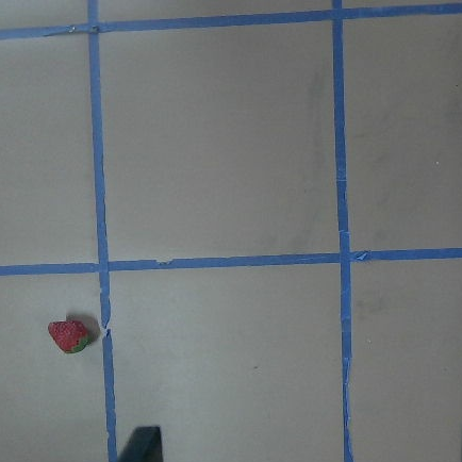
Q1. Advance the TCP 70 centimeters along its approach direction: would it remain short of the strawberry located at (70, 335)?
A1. No

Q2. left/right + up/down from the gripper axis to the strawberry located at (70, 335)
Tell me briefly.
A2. Move 210 millimeters left and 51 millimeters down.

